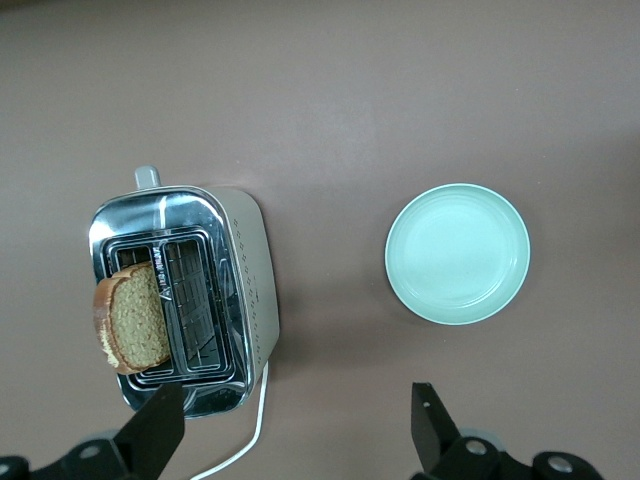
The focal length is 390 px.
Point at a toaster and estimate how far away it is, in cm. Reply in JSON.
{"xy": [201, 237], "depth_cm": 39.0}
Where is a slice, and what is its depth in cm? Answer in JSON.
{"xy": [127, 309], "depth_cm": 37.9}
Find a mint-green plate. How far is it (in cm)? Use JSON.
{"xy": [458, 250], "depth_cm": 55.3}
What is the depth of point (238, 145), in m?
0.556
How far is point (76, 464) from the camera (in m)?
0.098
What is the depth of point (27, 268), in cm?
59.8
